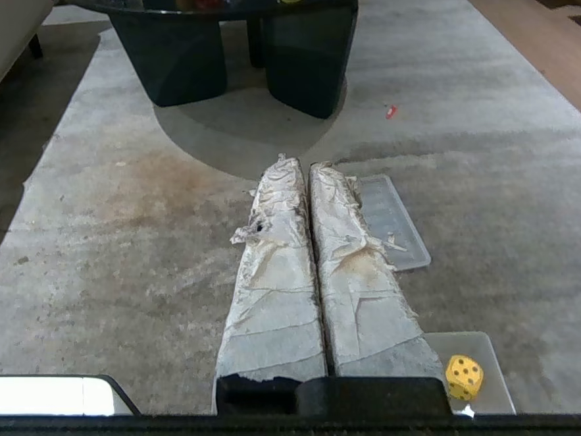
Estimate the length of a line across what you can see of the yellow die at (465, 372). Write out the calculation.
Physical size ≈ 6.7 cm
Opposite edges: (457, 398), (470, 357)
Size in pixels = √((470 - 457)² + (398 - 357)²) = 43 px
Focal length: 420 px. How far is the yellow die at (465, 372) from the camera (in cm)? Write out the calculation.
Distance = focal length · physical size / size in pixels = 420 · 6.7 / 43 = 65.4 cm
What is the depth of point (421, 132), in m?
1.171
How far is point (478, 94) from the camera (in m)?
1.287
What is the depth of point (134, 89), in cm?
142.3
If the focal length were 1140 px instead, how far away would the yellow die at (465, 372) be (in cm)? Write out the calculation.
Distance = focal length · physical size / size in pixels = 1140 · 6.7 / 43 = 177.6 cm
